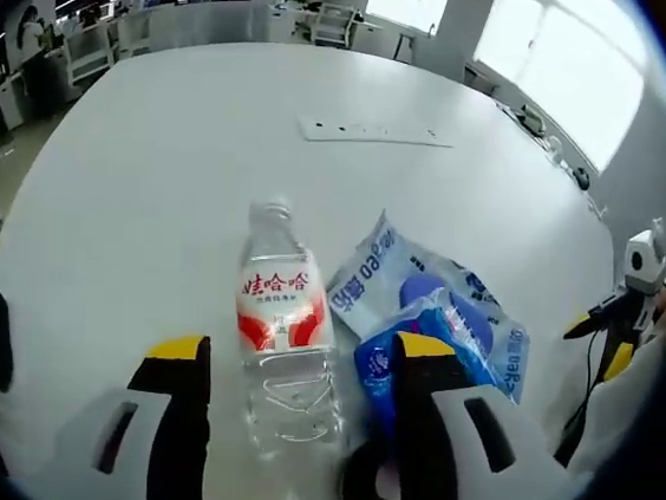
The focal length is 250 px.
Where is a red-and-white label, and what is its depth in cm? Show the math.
Pixel: (282, 306)
Edges: (237, 310), (325, 298)
Apparent span = √((325 − 237)² + (310 − 298)²) = 89 px
Physical span ≈ 4.6 cm
Distance from the camera = focal length × physical span ÷ apparent span = 250 × 4.6 ÷ 89 = 12.9 cm
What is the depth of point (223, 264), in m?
0.18
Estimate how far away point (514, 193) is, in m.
0.35
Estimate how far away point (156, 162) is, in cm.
24.0
